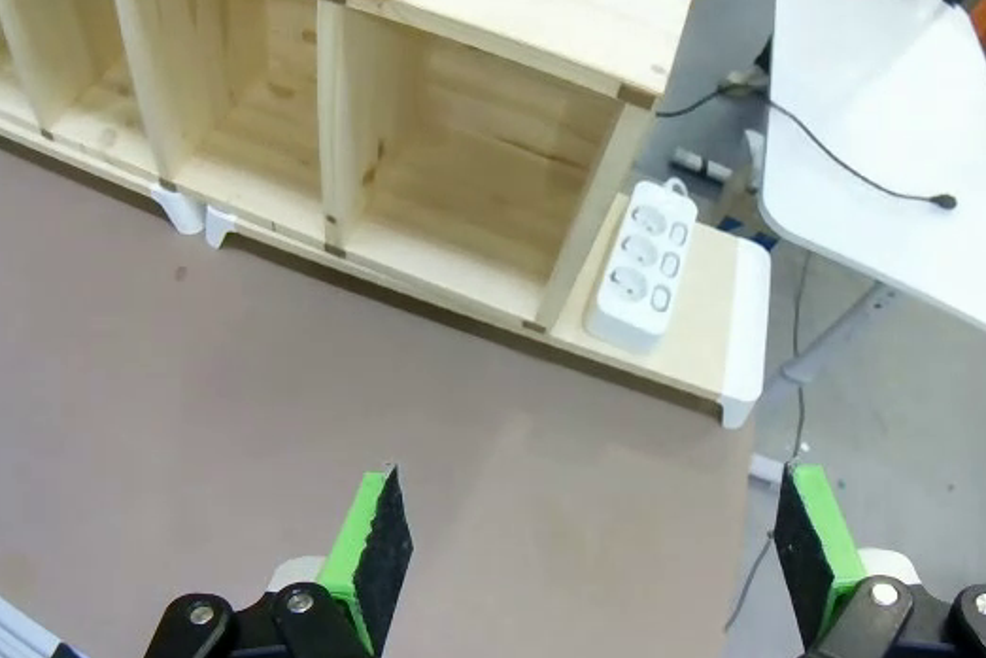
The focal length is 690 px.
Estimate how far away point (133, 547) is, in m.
0.455
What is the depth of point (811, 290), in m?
2.051
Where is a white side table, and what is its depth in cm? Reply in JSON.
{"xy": [952, 263], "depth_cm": 94.9}
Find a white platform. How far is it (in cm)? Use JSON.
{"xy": [743, 316], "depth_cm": 68.3}
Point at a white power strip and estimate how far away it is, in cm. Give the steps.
Location: (648, 269)
Endpoints: (611, 250), (681, 275)
Apparent size = sqrt((681 - 611)**2 + (275 - 250)**2) = 74 px
Real size ~ 6.9 cm
Distance from the camera = focal length * real size / apparent size = 690 * 6.9 / 74 = 64.3 cm
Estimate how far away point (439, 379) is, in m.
0.610
